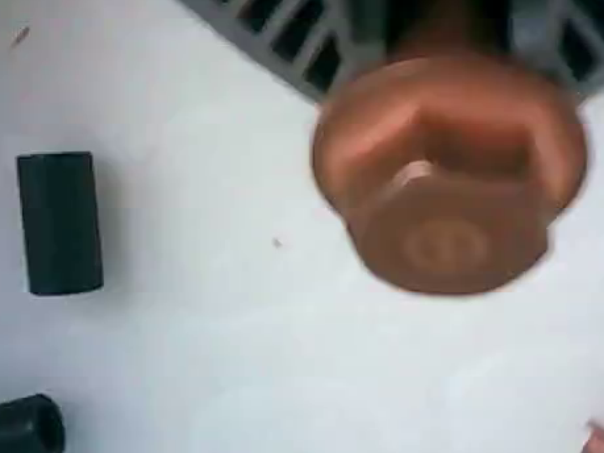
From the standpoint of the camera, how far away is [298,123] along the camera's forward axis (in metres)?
0.329

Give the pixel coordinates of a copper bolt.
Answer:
(452,186)

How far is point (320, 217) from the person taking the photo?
32.0 centimetres

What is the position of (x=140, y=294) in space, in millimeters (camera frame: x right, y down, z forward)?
(-85, 36, 311)

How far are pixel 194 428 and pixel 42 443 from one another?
71 millimetres

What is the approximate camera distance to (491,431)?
0.301 meters

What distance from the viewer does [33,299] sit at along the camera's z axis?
0.310 metres

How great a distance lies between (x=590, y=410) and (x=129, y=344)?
0.239 meters

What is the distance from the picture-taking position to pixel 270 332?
1.013ft

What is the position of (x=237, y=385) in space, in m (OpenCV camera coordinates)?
(-0.033, 0.082, 0.303)

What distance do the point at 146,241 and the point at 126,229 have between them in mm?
12

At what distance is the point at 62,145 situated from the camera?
325 millimetres

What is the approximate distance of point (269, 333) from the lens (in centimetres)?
30.9

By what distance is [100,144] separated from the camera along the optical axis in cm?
32.6

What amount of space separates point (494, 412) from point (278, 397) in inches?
4.35
